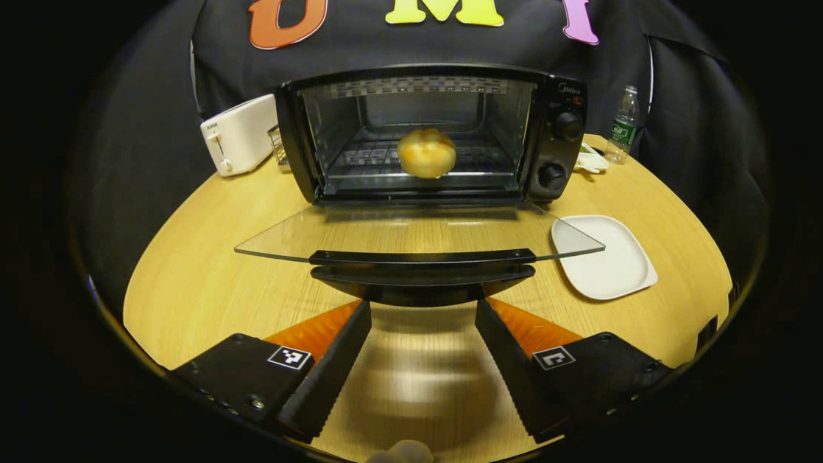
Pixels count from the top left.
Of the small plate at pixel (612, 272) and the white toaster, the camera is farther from the white toaster.
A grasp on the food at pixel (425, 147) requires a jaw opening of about 6.0 cm.
